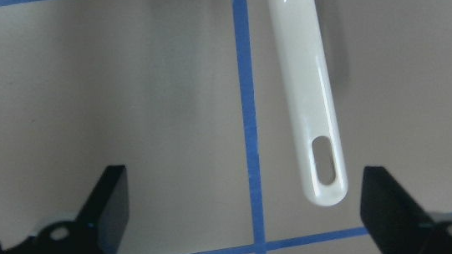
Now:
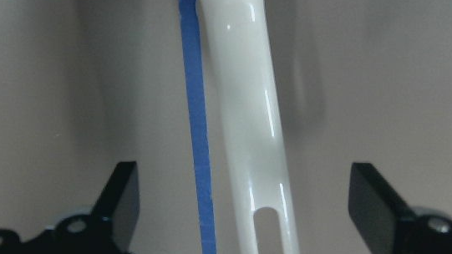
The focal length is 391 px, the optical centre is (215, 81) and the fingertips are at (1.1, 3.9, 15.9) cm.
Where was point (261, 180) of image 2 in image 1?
[315, 117]
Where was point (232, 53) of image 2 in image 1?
[289, 21]
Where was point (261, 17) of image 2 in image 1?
out of view
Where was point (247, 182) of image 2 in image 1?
[305, 119]
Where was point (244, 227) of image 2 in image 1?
[304, 154]
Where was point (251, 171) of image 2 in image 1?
[307, 111]
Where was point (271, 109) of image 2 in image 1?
[320, 64]
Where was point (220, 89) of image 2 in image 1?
[279, 50]
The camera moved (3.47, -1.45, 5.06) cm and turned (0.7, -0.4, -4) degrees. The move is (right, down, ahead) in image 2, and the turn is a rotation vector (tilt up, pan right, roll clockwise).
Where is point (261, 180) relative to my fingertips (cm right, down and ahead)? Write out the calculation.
Same point in image 1: (315, 117)
Lens distortion: small
Corrected for the turn = (315, 117) rotated by (-0.7, 0.4, 4) degrees = (315, 129)
Shift in x = 315 - 261 = 54 px
Pixels from centre = 315 - 215 = 100 px
Depth = (focal length * move right - pixels from centre * move ahead) / shift = (391 * 3.47 - 100 * 5.06) / 54 = (1356.77 - 506) / 54 = 850.77 / 54 = 15.8 cm
Right of the camera = (x - centre x) * depth / focal length = (261 - 215) * 15.8 / 391 = 1.9 cm
Down from the camera = (y - centre y) * depth / focal length = (180 - 81) * 15.8 / 391 = 4.0 cm
Offset = (right, down, depth) - fingertips = (1.9, 4.0, 15.8) - (1.1, 3.9, 15.9) = (0.8, 0.1, -0.1) cm
If I closed now, would that point be between the fingertips? yes
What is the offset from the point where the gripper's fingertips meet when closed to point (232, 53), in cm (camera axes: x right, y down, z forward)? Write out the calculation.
Same point in image 1: (289, 21)
Lens distortion: small
Corrected for the turn = (289, 21) rotated by (-0.7, 0.4, 4) degrees = (296, 31)
Shift in x = 296 - 232 = 64 px
Pixels from centre = 296 - 215 = 81 px
Depth = (focal length * move right - pixels from centre * move ahead) / shift = (391 * 3.47 - 81 * 5.06) / 64 = (1356.77 - 409.86) / 64 = 946.91 / 64 = 14.8 cm
Right of the camera = (x - centre x) * depth / focal length = (232 - 215) * 14.8 / 391 = 0.6 cm
Down from the camera = (y - centre y) * depth / focal length = (53 - 81) * 14.8 / 391 = -1.1 cm
Offset = (right, down, depth) - fingertips = (0.6, -1.1, 14.8) - (1.1, 3.9, 15.9) = (-0.5, -5.0, -1.1) cm
If I closed now, would that point be between the fingertips? no
